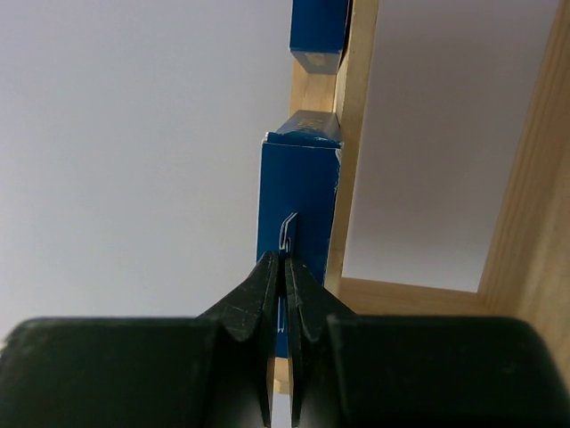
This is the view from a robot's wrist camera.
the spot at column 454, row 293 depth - 0.455m.
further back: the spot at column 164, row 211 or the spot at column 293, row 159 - The spot at column 164, row 211.
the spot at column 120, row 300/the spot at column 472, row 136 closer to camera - The spot at column 472, row 136.
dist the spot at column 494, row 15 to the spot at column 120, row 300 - 0.666m.
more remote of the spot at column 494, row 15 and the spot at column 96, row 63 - The spot at column 96, row 63.
